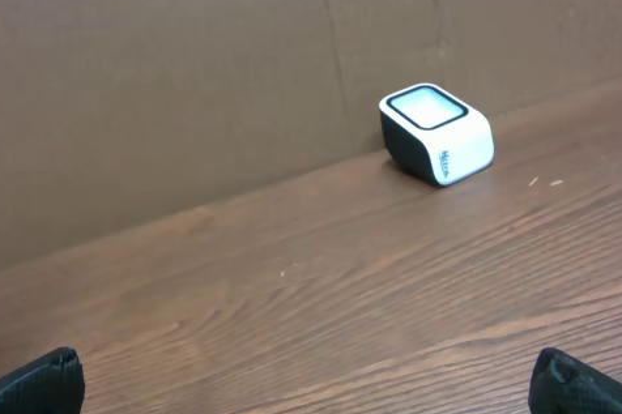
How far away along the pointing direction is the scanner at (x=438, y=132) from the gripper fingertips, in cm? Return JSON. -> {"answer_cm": 39.6}
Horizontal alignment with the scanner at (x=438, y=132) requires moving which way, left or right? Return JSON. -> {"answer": "right"}
